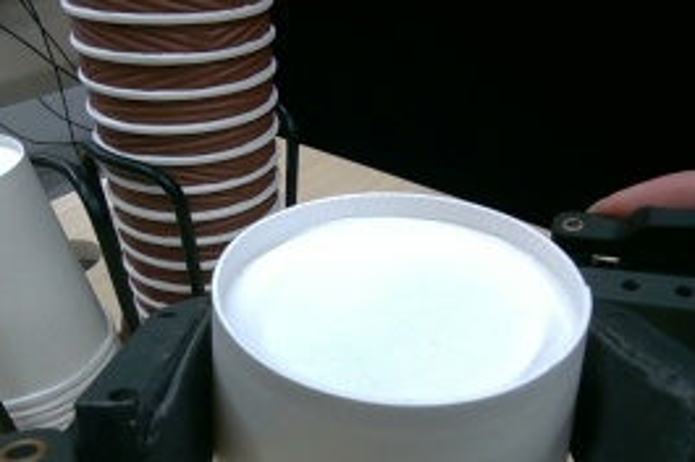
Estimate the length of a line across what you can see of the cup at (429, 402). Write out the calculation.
Real span ≈ 5.2 cm
Opposite edges: (216, 399), (573, 405)
Apparent span = √((573 - 216)² + (405 - 399)²) = 357 px
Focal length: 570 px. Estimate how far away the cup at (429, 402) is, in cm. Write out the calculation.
Distance = focal length · real span / apparent span = 570 · 5.2 / 357 = 8.3 cm
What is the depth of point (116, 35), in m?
0.217
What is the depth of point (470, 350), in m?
0.080
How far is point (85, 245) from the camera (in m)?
0.411
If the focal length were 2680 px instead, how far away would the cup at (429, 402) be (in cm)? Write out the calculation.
Distance = focal length · real span / apparent span = 2680 · 5.2 / 357 = 39.0 cm
